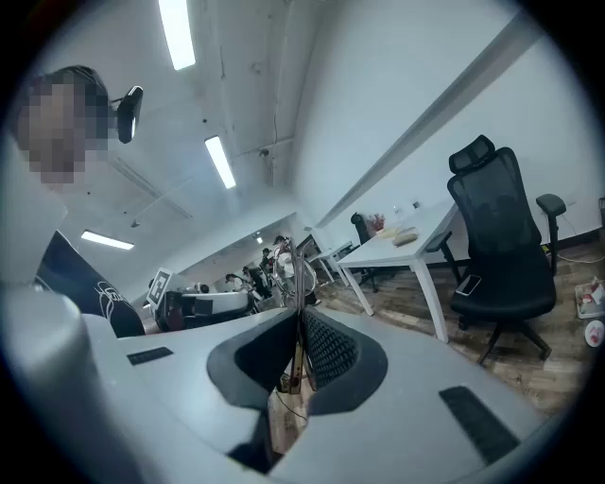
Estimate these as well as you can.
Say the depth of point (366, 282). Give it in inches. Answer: Roughly 90.0 in.
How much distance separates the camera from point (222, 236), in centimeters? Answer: Its depth is about 333.6 cm.
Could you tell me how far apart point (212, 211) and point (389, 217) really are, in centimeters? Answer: ~393.0 cm
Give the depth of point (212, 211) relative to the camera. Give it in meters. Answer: The camera is 3.346 m from point (212, 211).
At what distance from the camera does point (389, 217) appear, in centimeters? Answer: It's roughly 173.8 cm from the lens.
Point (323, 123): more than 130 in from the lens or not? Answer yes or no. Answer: no
